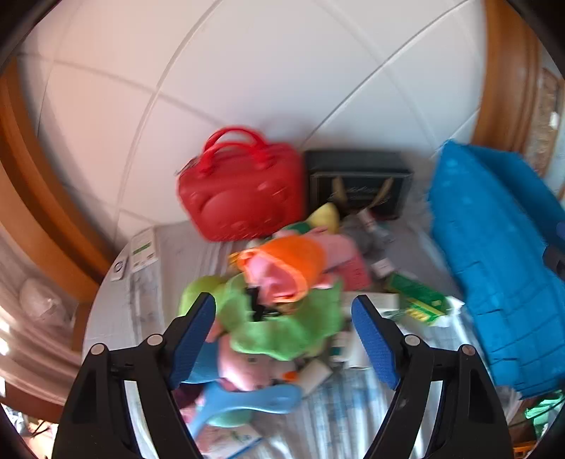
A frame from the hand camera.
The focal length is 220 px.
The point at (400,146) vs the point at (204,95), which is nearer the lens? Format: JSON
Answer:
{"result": "point at (204,95)"}
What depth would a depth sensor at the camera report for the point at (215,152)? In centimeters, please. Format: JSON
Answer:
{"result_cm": 44.6}
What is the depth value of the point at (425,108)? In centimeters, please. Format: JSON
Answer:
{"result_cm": 51.7}
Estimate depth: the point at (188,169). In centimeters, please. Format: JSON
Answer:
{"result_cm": 42.8}
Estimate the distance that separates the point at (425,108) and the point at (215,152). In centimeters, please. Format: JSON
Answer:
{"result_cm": 68.8}
